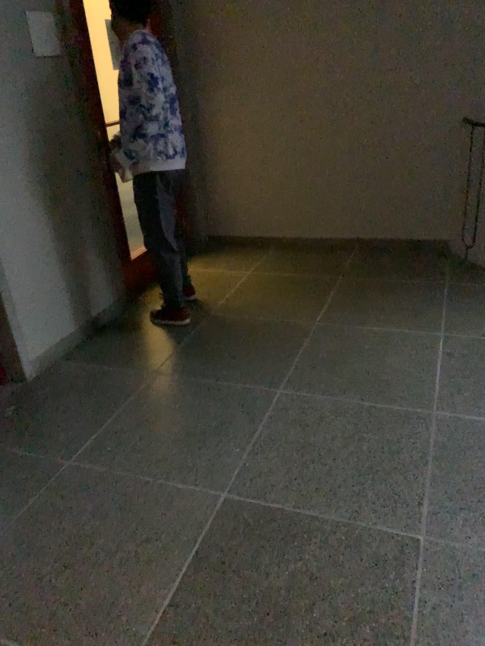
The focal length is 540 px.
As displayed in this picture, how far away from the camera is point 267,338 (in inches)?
118

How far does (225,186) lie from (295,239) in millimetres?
735

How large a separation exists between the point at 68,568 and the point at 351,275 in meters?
2.66

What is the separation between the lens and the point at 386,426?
2.19 m

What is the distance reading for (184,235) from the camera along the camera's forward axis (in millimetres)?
4023

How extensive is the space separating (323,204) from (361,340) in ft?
5.58

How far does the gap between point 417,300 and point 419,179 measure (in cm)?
112

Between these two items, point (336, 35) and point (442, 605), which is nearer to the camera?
point (442, 605)

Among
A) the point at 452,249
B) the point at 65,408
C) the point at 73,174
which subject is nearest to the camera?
the point at 65,408

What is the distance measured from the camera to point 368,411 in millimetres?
2301

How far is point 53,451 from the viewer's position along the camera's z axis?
2.22m

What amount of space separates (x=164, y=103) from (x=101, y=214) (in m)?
0.83

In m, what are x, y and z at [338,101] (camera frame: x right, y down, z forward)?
(0.70, -1.54, 3.87)

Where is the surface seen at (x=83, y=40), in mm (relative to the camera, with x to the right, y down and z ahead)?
(-918, -1602, 3135)

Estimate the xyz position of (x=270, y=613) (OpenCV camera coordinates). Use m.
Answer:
(0.08, 0.82, 1.49)

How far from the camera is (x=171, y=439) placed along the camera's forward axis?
7.32 ft

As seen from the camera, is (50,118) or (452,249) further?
(452,249)

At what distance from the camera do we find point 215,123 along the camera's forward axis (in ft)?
14.0

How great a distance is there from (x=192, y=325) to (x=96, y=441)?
1103 millimetres

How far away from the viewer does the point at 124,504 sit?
6.27 feet

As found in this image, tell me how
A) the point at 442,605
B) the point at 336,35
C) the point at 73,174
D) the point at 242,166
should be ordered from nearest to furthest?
the point at 442,605
the point at 73,174
the point at 336,35
the point at 242,166

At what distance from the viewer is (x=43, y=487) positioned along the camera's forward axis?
2.03m

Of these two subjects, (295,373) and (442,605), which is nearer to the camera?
(442,605)
